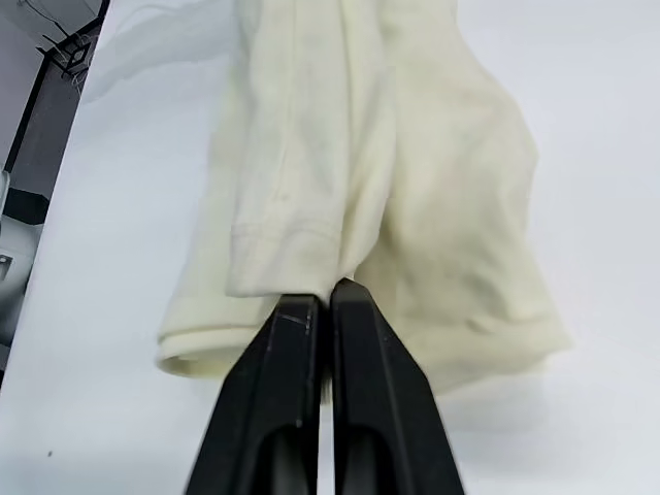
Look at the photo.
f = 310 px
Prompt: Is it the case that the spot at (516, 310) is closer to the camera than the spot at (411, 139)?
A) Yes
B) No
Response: A) Yes

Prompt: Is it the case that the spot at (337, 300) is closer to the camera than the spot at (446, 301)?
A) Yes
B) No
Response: A) Yes

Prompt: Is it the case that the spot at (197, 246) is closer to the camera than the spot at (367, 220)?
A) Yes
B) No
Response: B) No

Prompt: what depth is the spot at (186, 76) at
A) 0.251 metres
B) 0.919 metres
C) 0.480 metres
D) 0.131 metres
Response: A) 0.251 metres

